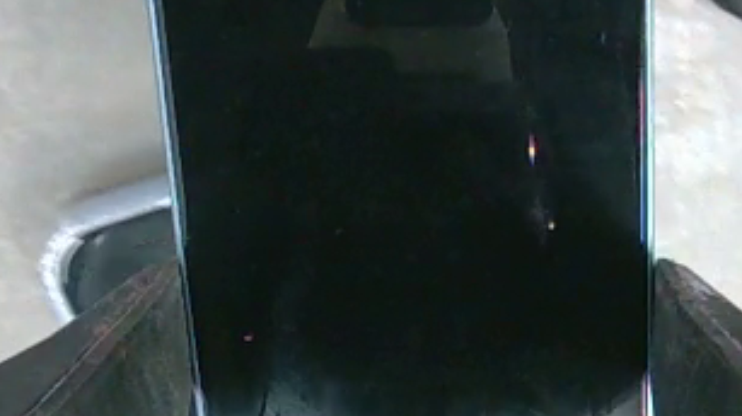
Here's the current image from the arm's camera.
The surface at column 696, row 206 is 0 centimetres above the tabletop.
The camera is 19 centimetres above the tabletop.
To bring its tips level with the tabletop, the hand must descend 6 centimetres.
